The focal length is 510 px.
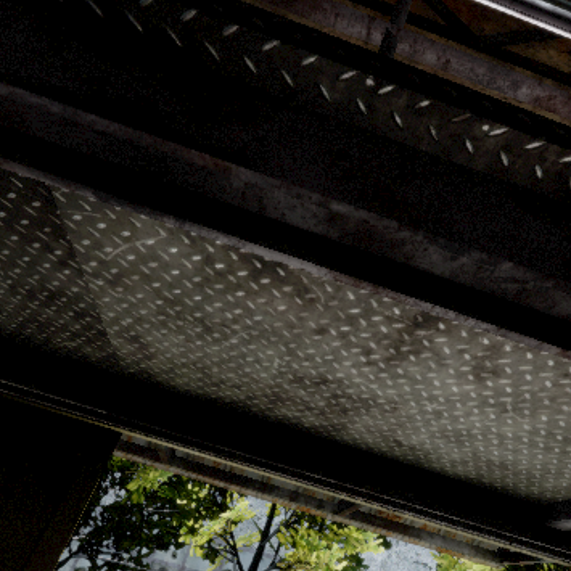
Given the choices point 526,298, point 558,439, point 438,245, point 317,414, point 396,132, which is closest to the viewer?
point 438,245

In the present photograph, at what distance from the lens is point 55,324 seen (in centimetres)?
231

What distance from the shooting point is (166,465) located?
4.56m

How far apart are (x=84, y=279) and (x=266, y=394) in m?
0.90

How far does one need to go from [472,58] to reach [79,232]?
1.15 m

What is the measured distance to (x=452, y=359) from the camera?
151 centimetres

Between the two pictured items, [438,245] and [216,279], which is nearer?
[438,245]

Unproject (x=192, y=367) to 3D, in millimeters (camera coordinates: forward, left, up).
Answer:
(2281, 362, -327)

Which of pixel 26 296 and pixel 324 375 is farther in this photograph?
pixel 26 296

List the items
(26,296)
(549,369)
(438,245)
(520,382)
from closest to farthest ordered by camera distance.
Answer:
(438,245) → (549,369) → (520,382) → (26,296)

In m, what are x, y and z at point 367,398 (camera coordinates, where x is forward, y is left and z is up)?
(1.99, -0.33, -0.42)

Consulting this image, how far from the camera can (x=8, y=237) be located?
172 centimetres

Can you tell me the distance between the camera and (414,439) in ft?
7.42

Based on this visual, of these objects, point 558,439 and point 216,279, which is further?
point 558,439

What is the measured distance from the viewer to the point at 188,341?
2.03m

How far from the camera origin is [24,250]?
1763mm

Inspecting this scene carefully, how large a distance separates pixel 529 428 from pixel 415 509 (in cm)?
115

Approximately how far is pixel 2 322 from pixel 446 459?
2.05m

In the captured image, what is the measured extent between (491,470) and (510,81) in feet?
6.46

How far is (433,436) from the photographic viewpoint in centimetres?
215

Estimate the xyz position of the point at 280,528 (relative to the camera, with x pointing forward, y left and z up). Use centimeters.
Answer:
(1751, -4, -763)

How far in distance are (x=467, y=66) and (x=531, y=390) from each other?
106 cm

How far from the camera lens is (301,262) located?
0.98m
